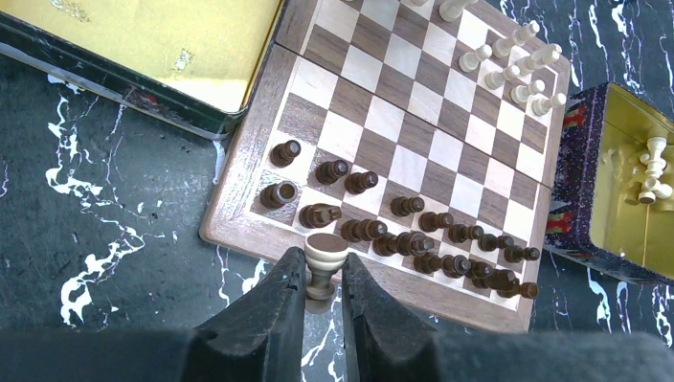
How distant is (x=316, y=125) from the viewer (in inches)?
11.73

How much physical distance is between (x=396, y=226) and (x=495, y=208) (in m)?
0.10

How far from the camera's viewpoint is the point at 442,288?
0.33 m

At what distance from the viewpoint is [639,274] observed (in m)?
0.42

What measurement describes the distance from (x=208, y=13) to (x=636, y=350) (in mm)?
321

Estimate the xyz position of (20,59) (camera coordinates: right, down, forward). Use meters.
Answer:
(-0.189, -0.078, 0.244)

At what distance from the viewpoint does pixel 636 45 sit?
1.757ft

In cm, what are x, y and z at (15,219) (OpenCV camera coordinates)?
(-18.7, 1.7, 23.5)

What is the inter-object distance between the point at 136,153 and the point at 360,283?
8.57 inches

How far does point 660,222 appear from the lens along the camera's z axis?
0.47 meters

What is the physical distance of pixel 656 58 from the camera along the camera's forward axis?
552 mm

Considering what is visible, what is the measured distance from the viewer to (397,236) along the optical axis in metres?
0.28

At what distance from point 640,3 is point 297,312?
666mm

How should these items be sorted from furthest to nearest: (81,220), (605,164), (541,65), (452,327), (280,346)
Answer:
(605,164) → (541,65) → (452,327) → (81,220) → (280,346)

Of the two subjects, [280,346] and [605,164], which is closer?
[280,346]

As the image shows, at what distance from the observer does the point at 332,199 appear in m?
0.30

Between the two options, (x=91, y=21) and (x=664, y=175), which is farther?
(x=664, y=175)

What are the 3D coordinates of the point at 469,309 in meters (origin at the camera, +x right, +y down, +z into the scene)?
(0.108, 0.097, 0.335)

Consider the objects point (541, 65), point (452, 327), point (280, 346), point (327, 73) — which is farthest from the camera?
point (541, 65)

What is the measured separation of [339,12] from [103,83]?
174 mm

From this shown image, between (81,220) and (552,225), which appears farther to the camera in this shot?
(552,225)

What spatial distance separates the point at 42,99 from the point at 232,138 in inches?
4.57

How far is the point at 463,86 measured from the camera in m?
0.36
